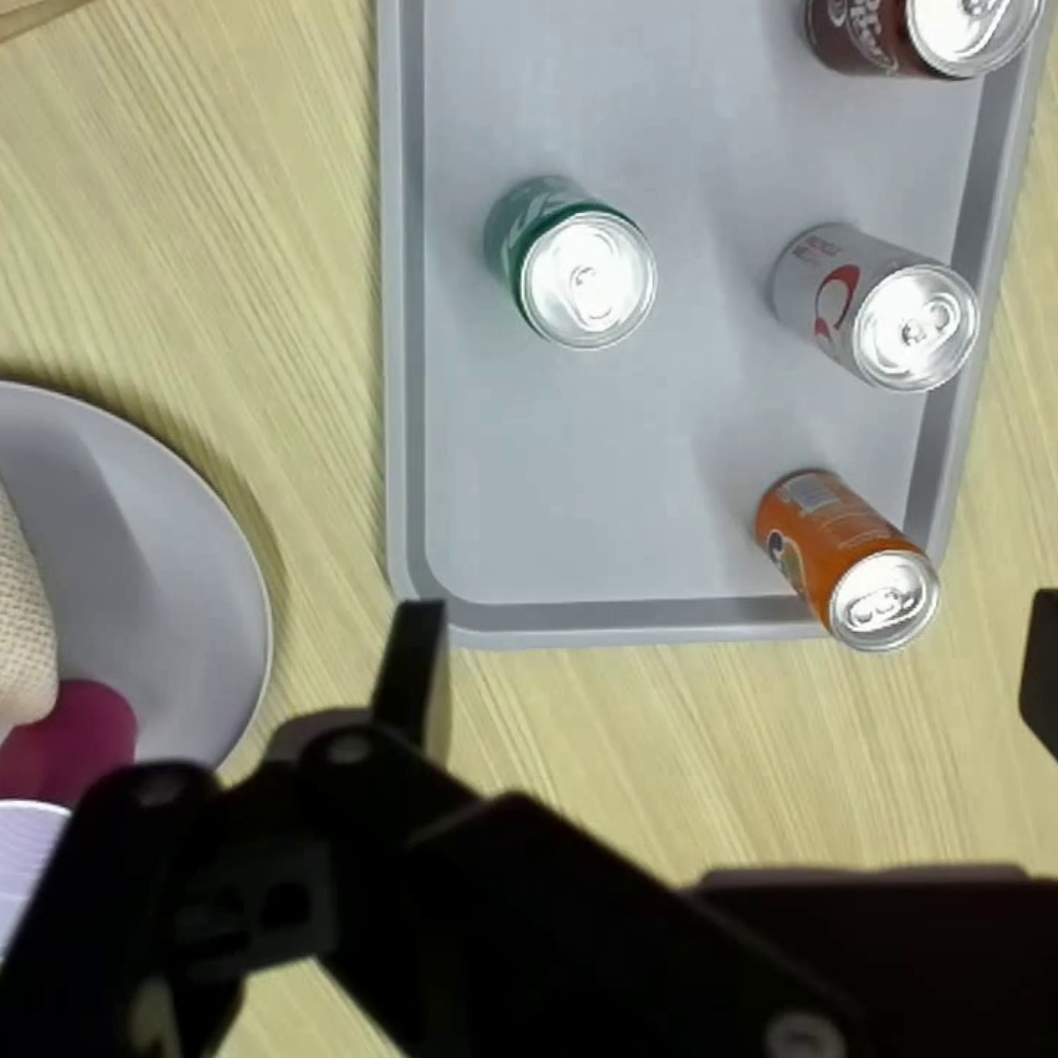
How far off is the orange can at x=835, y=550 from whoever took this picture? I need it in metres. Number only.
0.501
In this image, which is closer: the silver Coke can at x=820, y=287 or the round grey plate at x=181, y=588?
silver Coke can
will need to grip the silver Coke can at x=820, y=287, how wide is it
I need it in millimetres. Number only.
55
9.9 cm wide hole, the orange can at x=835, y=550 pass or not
yes
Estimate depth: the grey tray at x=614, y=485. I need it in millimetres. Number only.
565
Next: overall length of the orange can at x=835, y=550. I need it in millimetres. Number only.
110
